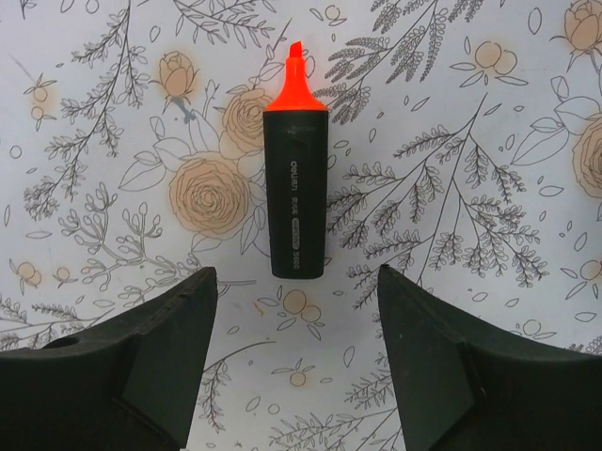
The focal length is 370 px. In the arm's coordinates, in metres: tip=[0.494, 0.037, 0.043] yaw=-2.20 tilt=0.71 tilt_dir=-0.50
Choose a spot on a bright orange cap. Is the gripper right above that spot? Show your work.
Bright orange cap: at (295, 96)
Going straight down, the gripper lands at: (302, 266)
Error right in the picture ≈ -0.002 m
Error up in the picture ≈ 0.071 m
Picture right, in the arm's axes = (cos(yaw), sin(yaw)) = (cos(-2.20), sin(-2.20)) = (-0.589, -0.808)
Picture up, in the arm's axes = (-sin(yaw), cos(yaw)) = (0.808, -0.589)
Move = error right * picture right + error up * picture up = -0.002 * (-0.589, -0.808) + 0.071 * (0.808, -0.589) = (0.059, -0.040) m
New position = tip + move = (0.494, 0.037) + (0.059, -0.040) = (0.553, -0.003) m
Length of the move = sqrt(0.059^2 + (-0.040)^2) = 0.071 m
Lined up (within 0.02 m)? 0.071 >= 0.02, so no
